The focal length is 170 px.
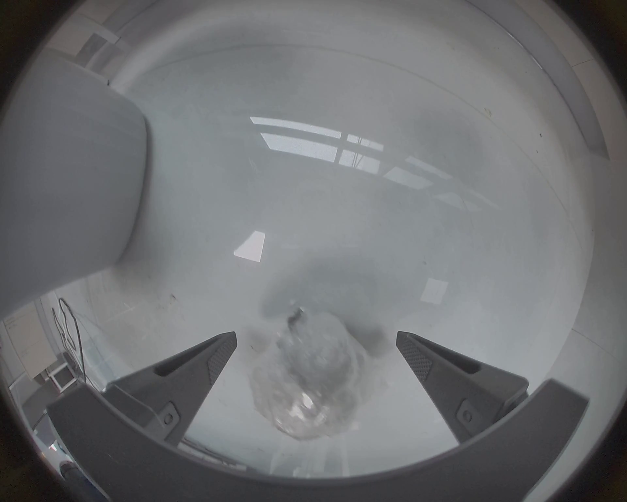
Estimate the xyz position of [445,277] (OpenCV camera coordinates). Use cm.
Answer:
(10.4, 2.1, 11.3)

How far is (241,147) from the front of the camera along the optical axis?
103 millimetres

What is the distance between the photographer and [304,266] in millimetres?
111

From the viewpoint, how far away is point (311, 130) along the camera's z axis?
0.337 feet

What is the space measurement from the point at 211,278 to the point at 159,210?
0.074 m

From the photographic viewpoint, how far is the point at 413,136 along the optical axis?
10.3 cm

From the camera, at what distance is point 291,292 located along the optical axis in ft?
0.370

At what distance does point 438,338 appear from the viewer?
119 millimetres

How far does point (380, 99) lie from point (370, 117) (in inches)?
0.79

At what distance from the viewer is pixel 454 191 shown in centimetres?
10.7

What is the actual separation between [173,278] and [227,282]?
0.172 ft

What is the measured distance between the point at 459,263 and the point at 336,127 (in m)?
0.141

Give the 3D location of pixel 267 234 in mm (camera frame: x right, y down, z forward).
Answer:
(-30, -11, 110)

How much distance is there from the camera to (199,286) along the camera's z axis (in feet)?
0.369

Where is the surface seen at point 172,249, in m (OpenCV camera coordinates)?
(-0.112, -0.001, 0.110)

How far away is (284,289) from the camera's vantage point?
11.2cm

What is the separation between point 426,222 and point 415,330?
0.280ft

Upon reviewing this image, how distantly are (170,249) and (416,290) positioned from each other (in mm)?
193
